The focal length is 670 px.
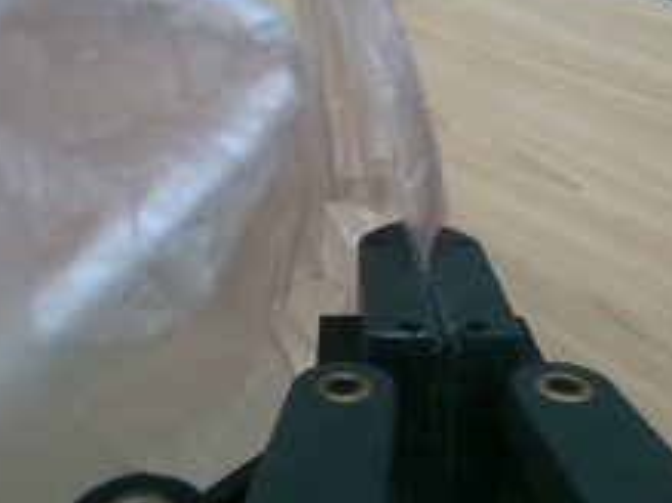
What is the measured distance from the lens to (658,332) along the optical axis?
0.248m

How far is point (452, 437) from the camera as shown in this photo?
80mm

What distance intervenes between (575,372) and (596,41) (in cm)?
35.3

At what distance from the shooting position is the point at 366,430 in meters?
0.064

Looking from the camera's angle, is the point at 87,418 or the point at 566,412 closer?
the point at 566,412

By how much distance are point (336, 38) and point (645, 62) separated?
293 millimetres

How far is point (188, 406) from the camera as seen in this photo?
216mm

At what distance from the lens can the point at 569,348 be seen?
245 mm

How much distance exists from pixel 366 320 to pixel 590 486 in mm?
35

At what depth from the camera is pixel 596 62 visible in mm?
362

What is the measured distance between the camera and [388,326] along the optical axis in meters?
0.082

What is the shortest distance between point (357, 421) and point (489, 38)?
1.166 feet

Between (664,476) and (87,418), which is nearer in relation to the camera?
(664,476)

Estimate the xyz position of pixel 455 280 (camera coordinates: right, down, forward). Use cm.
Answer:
(1.7, 0.4, 9.2)

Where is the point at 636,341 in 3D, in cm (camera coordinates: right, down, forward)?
(11.2, 3.4, 24.6)

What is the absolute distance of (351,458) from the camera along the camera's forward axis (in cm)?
6.1

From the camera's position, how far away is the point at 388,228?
0.126 m

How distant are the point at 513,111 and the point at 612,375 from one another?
0.503ft

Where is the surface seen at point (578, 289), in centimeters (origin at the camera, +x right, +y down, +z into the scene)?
(9.6, 1.5, 26.2)

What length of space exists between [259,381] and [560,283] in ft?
0.413
